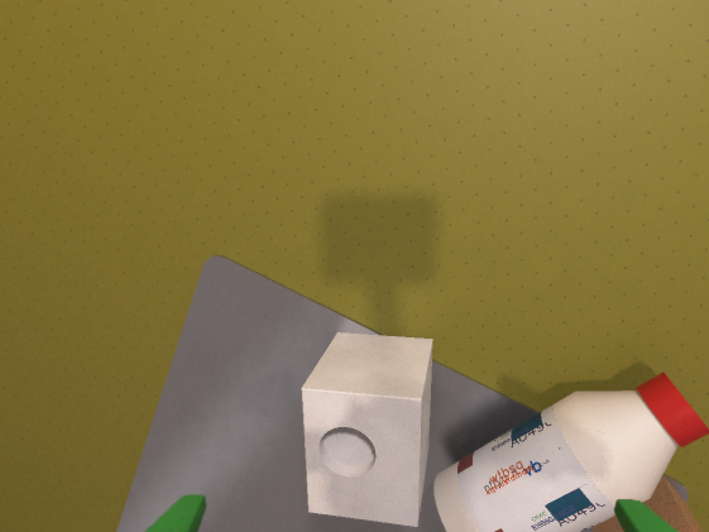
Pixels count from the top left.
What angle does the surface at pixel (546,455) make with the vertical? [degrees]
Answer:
39
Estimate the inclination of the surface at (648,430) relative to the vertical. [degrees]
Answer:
52
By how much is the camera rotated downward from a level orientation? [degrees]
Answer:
70
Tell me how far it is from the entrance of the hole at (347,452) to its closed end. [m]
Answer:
0.007
